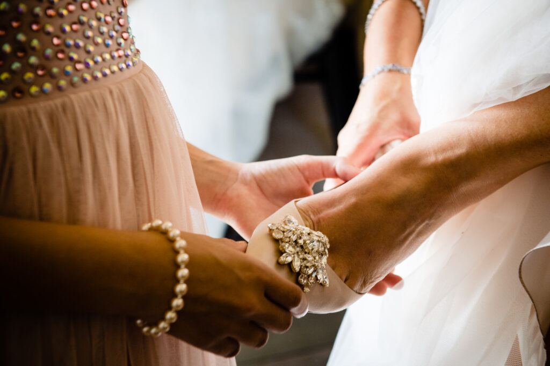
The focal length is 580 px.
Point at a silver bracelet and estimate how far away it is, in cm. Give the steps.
Position in the image: (384, 70)
Endpoints: (361, 79), (410, 67)
Apparent size = √((410 - 361)² + (79 - 67)²) = 50 px
Real size ≈ 4.6 cm
Distance = focal length × real size / apparent size = 580 × 4.6 / 50 = 53.4 cm
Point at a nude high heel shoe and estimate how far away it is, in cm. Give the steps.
Position in the image: (273, 254)
Endpoints: (258, 225), (343, 309)
Apparent size = √((343 - 258)² + (309 - 225)²) = 120 px
Real size ≈ 8.2 cm
Distance = focal length × real size / apparent size = 580 × 8.2 / 120 = 39.6 cm
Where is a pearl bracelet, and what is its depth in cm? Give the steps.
Position in the image: (179, 276)
Endpoints: (164, 332), (171, 223)
Apparent size = √((171 - 164)² + (332 - 223)²) = 109 px
Real size ≈ 5.8 cm
Distance = focal length × real size / apparent size = 580 × 5.8 / 109 = 30.9 cm
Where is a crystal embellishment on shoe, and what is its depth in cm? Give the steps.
Position in the image: (302, 251)
Endpoints: (282, 220), (325, 286)
Apparent size = √((325 - 282)² + (286 - 220)²) = 79 px
Real size ≈ 5.2 cm
Distance = focal length × real size / apparent size = 580 × 5.2 / 79 = 38.2 cm
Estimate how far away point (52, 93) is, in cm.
30.7
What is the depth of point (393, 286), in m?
0.45
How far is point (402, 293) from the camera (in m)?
0.44
